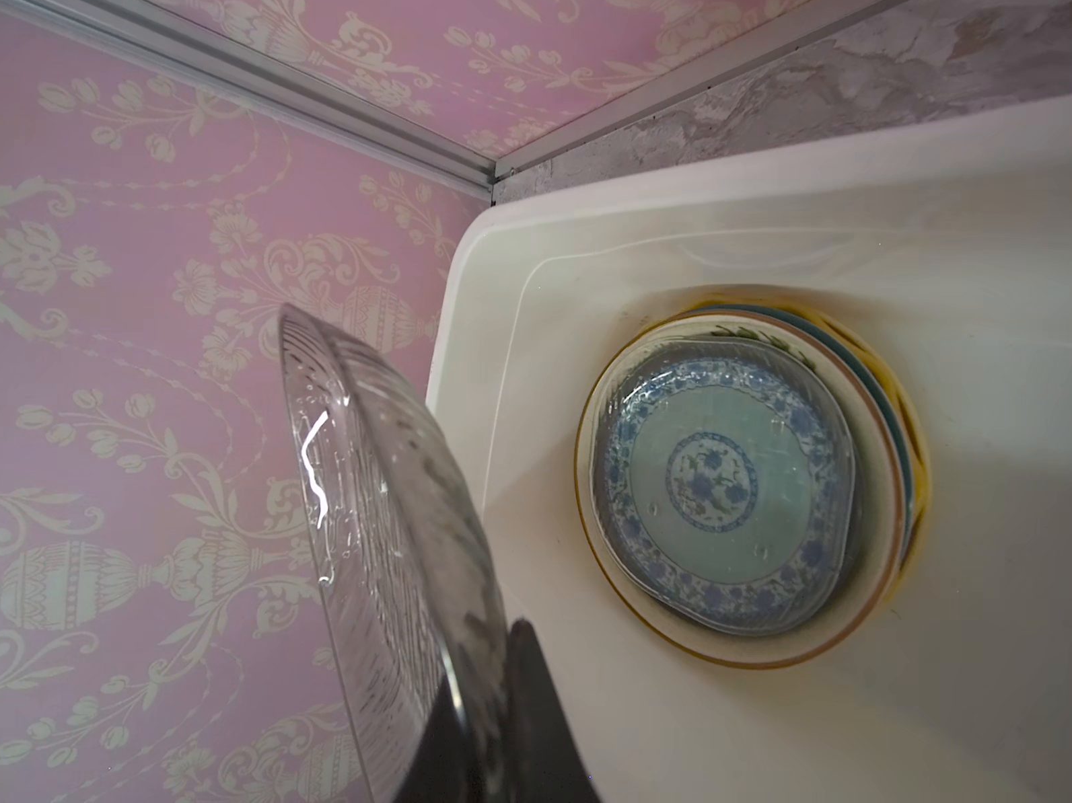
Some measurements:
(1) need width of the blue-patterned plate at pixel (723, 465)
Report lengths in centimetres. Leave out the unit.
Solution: 14.4
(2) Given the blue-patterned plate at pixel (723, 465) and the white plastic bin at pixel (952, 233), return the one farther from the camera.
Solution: blue-patterned plate
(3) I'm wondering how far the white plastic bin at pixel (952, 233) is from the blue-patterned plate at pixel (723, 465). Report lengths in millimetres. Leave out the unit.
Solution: 159
